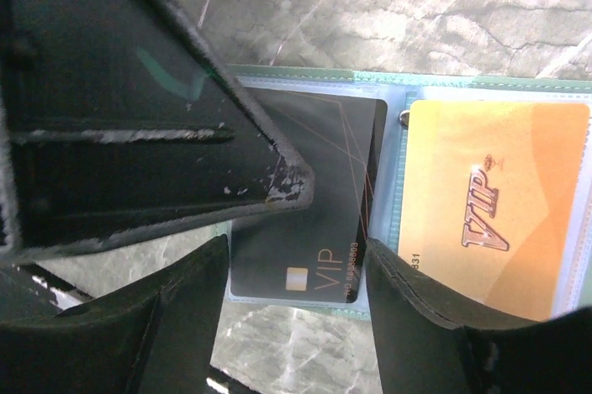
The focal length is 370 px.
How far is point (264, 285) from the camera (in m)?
0.153
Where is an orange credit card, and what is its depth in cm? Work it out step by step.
Pixel: (494, 151)
Endpoints: (404, 194), (570, 213)
Span in pixels = √((570 - 404)² + (213 - 194)²) = 167 px
Real span ≈ 5.4 cm
Depth = focal length × real span / span in pixels = 370 × 5.4 / 167 = 12.0 cm
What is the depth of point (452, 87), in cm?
13.5
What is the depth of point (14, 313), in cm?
21.8
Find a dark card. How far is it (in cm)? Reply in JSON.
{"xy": [296, 248], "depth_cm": 14.8}
